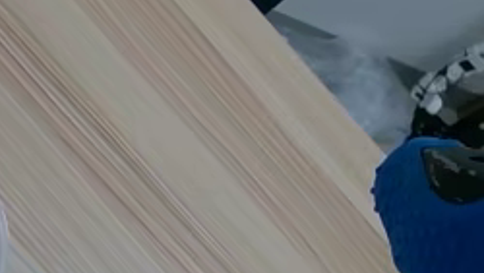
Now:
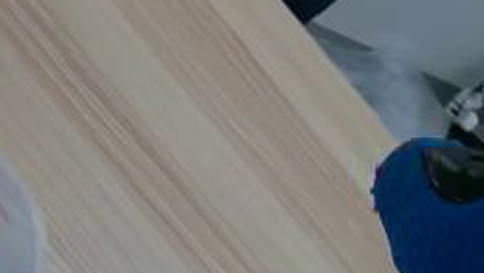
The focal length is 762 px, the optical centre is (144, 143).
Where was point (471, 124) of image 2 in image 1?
[436, 108]
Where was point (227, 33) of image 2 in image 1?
[187, 25]
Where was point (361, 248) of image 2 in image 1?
[325, 233]
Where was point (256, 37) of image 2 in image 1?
[216, 28]
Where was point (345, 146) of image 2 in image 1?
[307, 132]
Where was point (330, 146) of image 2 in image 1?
[292, 133]
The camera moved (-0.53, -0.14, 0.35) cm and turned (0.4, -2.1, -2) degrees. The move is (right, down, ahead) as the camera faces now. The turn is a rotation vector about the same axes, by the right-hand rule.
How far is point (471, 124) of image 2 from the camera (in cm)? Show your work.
In image 1: (436, 108)
Lens distortion: small
Without the rotation = (436, 108) rotated by (-0.4, 2.1, 2) degrees = (469, 124)
Parallax in x = 469 − 471 = -2 px, too small to triangulate
Depth by eye ≈ 185.1 cm
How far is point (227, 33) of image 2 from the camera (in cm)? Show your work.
In image 1: (187, 25)
Lens distortion: small
Without the rotation = (187, 25) rotated by (-0.4, 2.1, 2) degrees = (219, 32)
Parallax in x = 219 − 227 = -8 px, too small to triangulate
Depth by eye ≈ 55.2 cm
